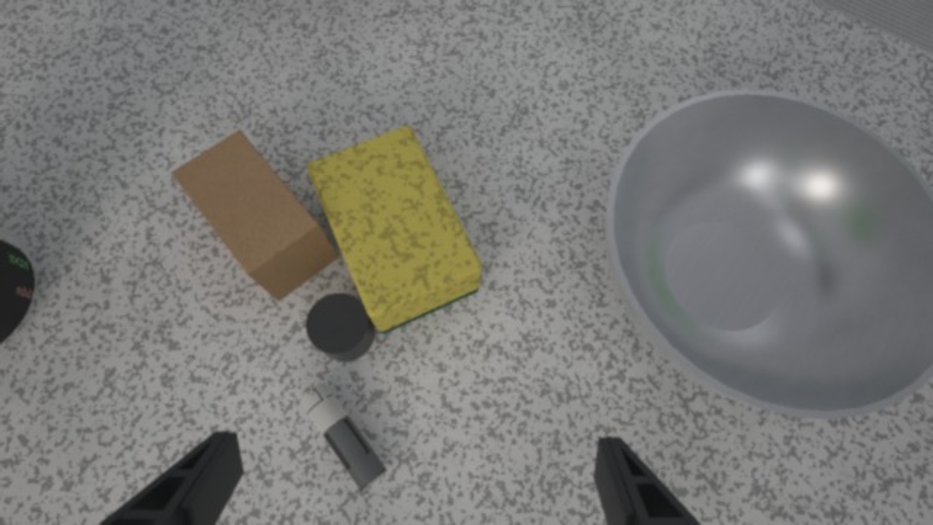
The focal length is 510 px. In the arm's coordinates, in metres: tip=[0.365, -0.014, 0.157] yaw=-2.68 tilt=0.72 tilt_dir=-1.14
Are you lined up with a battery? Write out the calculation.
Battery: pixel (343, 436)
Going straight down, the gripper lands at: (437, 452)
Error right in the picture ≈ -0.042 m
Error up in the picture ≈ 0.005 m
Picture right, in the arm's axes = (cos(yaw), sin(yaw)) = (cos(-2.68), sin(-2.68)) = (-0.895, -0.445)
Picture up, in the arm's axes = (-sin(yaw), cos(yaw)) = (0.445, -0.895)
Move = error right · picture right + error up · picture up = -0.042 · (-0.895, -0.445) + 0.005 · (0.445, -0.895) = (0.040, 0.014) m
New position = tip + move = (0.365, -0.014) + (0.040, 0.014) = (0.405, 0.000) m
Distance to move = √(0.040² + 0.014²) = 0.042 m
Lined up (within 0.02 m)? 0.042 ≥ 0.02, so no
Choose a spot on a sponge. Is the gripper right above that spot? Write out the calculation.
Sponge: pixel (395, 228)
Going straight down, the gripper lands at: (437, 452)
Error right in the picture ≈ -0.022 m
Error up in the picture ≈ 0.098 m
Picture right, in the arm's axes = (cos(yaw), sin(yaw)) = (cos(-2.68), sin(-2.68)) = (-0.895, -0.445)
Picture up, in the arm's axes = (-sin(yaw), cos(yaw)) = (0.445, -0.895)
Move = error right · picture right + error up · picture up = -0.022 · (-0.895, -0.445) + 0.098 · (0.445, -0.895) = (0.063, -0.078) m
New position = tip + move = (0.365, -0.014) + (0.063, -0.078) = (0.428, -0.092) m
Distance to move = √(0.063² + (-0.078)²) = 0.100 m
Lined up (within 0.02 m)? 0.100 ≥ 0.02, so no
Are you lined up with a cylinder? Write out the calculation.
Cylinder: pixel (340, 327)
Going straight down, the gripper lands at: (437, 452)
Error right in the picture ≈ -0.046 m
Error up in the picture ≈ 0.054 m
Picture right, in the arm's axes = (cos(yaw), sin(yaw)) = (cos(-2.68), sin(-2.68)) = (-0.895, -0.445)
Picture up, in the arm's axes = (-sin(yaw), cos(yaw)) = (0.445, -0.895)
Move = error right · picture right + error up · picture up = -0.046 · (-0.895, -0.445) + 0.054 · (0.445, -0.895) = (0.065, -0.028) m
New position = tip + move = (0.365, -0.014) + (0.065, -0.028) = (0.430, -0.042) m
Distance to move = √(0.065² + (-0.028)²) = 0.071 m
Lined up (within 0.02 m)? 0.071 ≥ 0.02, so no
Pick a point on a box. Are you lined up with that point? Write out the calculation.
Box: pixel (255, 215)
Going straight down, the gripper lands at: (437, 452)
Error right in the picture ≈ -0.084 m
Error up in the picture ≈ 0.100 m
Picture right, in the arm's axes = (cos(yaw), sin(yaw)) = (cos(-2.68), sin(-2.68)) = (-0.895, -0.445)
Picture up, in the arm's axes = (-sin(yaw), cos(yaw)) = (0.445, -0.895)
Move = error right · picture right + error up · picture up = -0.084 · (-0.895, -0.445) + 0.100 · (0.445, -0.895) = (0.120, -0.052) m
New position = tip + move = (0.365, -0.014) + (0.120, -0.052) = (0.485, -0.066) m
Distance to move = √(0.120² + (-0.052)²) = 0.131 m
Lined up (within 0.02 m)? 0.131 ≥ 0.02, so no
